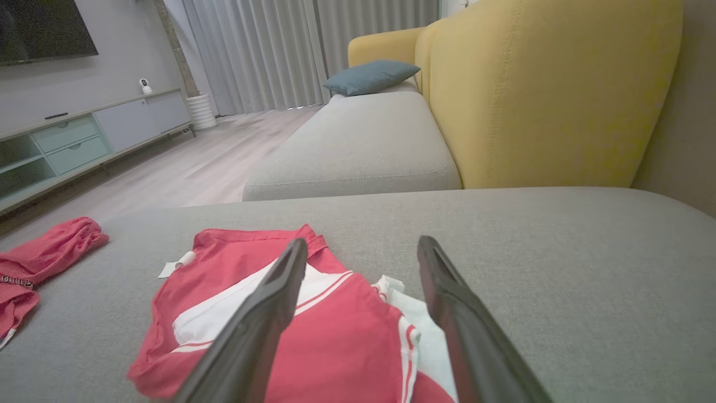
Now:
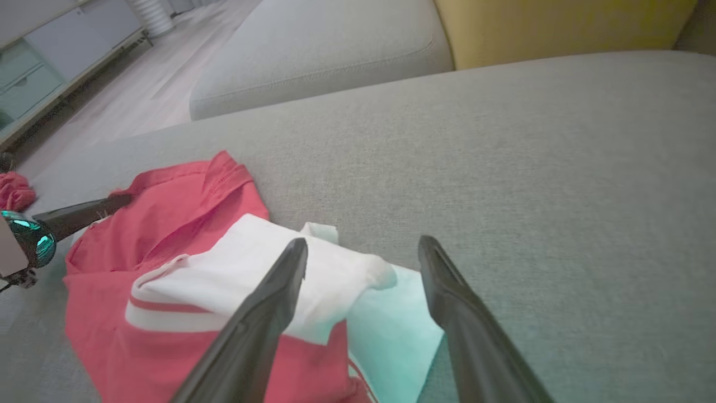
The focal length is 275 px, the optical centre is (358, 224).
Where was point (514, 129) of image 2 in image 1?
[521, 231]
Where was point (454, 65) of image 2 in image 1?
[463, 185]
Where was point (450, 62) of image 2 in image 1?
[459, 182]
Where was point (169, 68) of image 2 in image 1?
[207, 156]
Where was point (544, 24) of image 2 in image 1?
[532, 164]
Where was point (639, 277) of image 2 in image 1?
[623, 332]
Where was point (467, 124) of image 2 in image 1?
[486, 225]
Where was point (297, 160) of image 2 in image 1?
[358, 237]
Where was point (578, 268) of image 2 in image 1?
[580, 324]
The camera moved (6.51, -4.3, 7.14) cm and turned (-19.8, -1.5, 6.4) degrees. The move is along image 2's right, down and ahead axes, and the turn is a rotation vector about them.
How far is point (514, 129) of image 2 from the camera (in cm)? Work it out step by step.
Same point in image 1: (521, 231)
Lens distortion: small
With the camera's turn undone = (521, 231) rotated by (19.8, 1.5, -6.4) degrees = (536, 111)
Shift in x = 536 − 514 = 22 px
Pixels from centre = 536 − 358 = 178 px
Depth = (focal length × move right − pixels from centre × move ahead) / shift = (275 × 6.51 − 178 × 7.14) / 22 = (1790.25 − 1270.92) / 22 = 519.33 / 22 = 23.6 cm
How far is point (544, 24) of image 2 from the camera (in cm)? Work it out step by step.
Same point in image 1: (532, 164)
Lens distortion: too large to triangulate
Depth ≈ 36.3 cm
